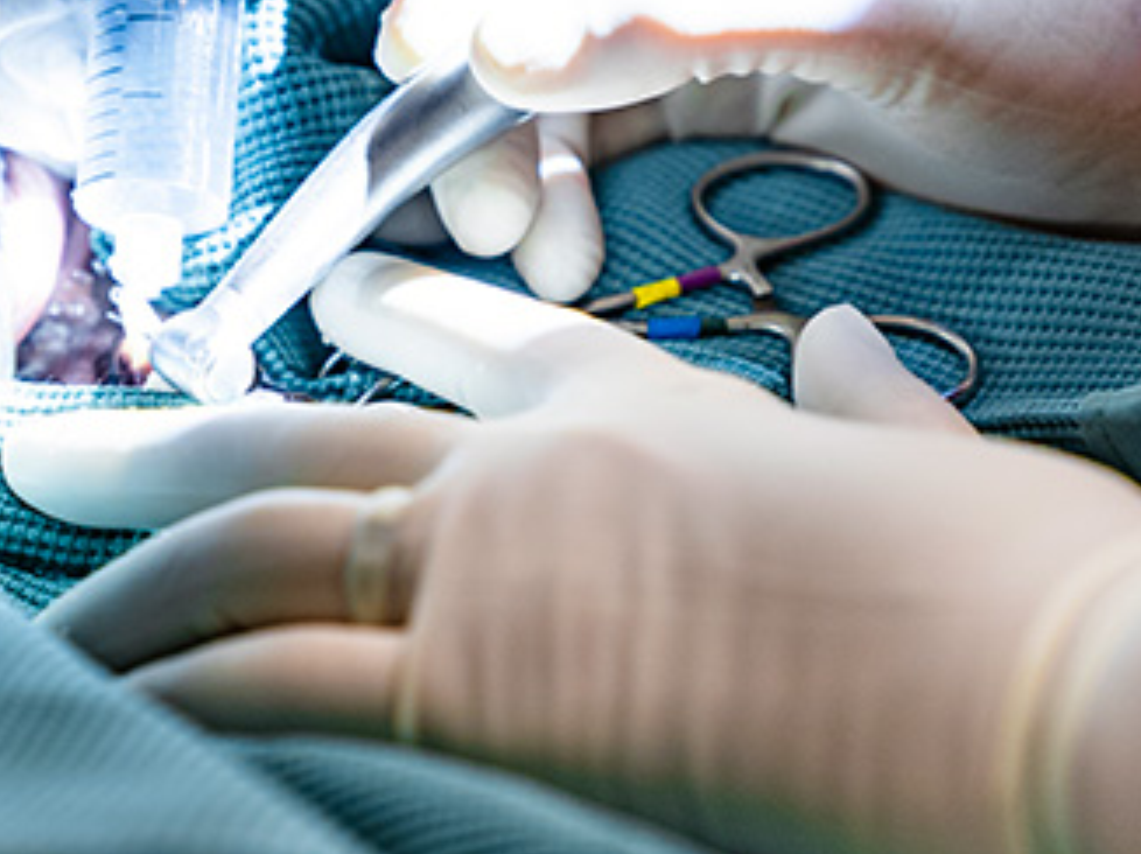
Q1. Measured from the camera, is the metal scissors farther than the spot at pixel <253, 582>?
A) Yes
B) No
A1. A

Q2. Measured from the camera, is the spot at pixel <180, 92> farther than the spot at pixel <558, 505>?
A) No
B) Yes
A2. B

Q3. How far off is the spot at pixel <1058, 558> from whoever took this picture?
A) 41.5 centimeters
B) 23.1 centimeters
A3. B

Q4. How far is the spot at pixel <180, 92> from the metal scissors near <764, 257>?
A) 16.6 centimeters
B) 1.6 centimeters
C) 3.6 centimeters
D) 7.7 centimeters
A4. D

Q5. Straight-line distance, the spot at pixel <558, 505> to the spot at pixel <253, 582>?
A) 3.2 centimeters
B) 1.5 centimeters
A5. A

